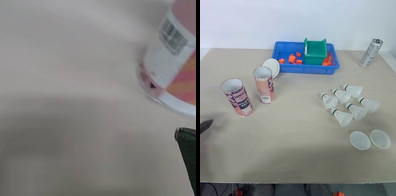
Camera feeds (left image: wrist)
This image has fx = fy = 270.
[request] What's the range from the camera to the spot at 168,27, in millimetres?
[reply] 167
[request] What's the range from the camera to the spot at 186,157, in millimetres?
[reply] 96
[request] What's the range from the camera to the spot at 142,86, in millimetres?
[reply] 191
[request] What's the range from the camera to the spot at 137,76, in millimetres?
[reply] 198
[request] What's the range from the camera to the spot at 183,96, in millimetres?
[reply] 178
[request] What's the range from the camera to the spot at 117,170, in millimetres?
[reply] 126
